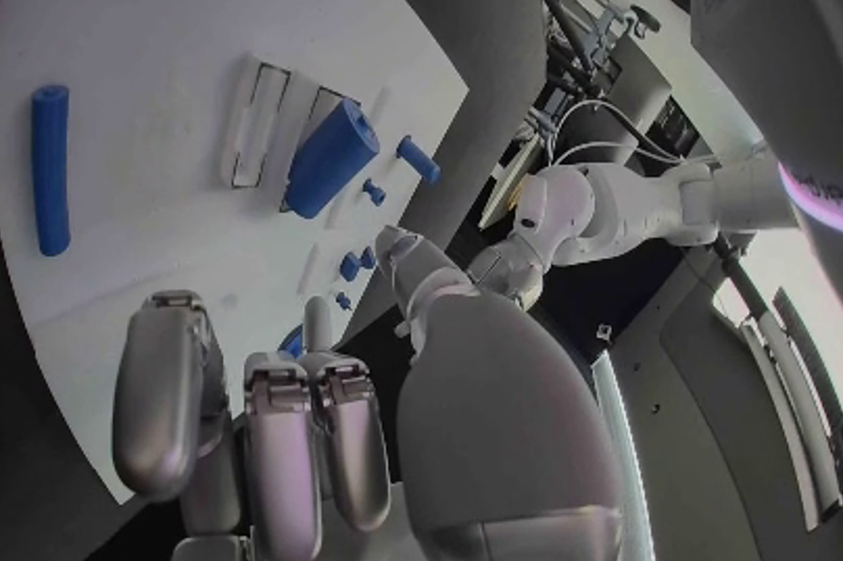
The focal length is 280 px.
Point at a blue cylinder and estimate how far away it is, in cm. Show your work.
Pixel: (343, 142)
Edge pixels: (307, 140), (349, 181)
Size in the image = sqrt((349 - 307)^2 + (181 - 140)^2) = 59 px
Physical size: about 3.1 cm
Depth = focal length * physical size / size in the image = 280 * 3.1 / 59 = 14.7 cm
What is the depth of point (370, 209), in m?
0.286
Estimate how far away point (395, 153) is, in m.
0.251
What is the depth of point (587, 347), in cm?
232.2
